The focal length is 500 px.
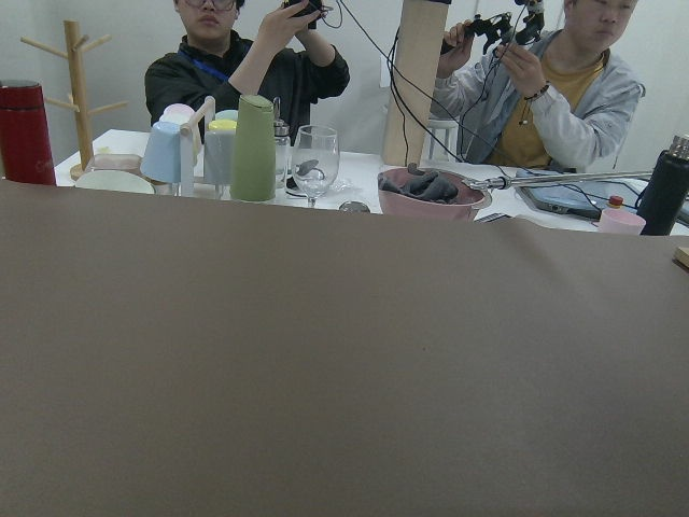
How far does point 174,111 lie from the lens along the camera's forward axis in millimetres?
887

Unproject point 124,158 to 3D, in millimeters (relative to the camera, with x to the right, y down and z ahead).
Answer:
(-406, -189, 921)

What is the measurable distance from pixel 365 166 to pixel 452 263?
70.9 cm

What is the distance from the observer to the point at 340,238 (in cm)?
64.9

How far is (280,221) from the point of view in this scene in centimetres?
67.3

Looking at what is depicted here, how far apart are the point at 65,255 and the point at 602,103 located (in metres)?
1.466

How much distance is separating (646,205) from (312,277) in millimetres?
767

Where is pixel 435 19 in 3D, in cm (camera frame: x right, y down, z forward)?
(21.1, -56.5, 117.1)

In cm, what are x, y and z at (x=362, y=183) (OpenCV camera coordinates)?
(4.0, -18.0, 116.2)

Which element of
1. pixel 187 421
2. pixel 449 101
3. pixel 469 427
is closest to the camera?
pixel 187 421

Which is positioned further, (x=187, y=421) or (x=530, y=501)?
(x=187, y=421)

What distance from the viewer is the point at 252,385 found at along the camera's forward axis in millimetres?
394

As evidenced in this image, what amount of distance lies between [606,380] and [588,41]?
4.184 ft

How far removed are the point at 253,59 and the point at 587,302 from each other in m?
0.980

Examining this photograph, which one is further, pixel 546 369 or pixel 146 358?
pixel 546 369

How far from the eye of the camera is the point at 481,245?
2.244 feet

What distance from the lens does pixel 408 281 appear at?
571 millimetres

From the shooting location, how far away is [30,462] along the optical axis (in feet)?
1.018

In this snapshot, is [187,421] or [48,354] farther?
[48,354]

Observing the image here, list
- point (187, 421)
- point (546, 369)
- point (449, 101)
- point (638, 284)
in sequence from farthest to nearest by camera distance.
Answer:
point (449, 101) > point (638, 284) > point (546, 369) > point (187, 421)

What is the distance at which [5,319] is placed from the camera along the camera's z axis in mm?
426

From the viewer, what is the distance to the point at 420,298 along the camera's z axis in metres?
0.540
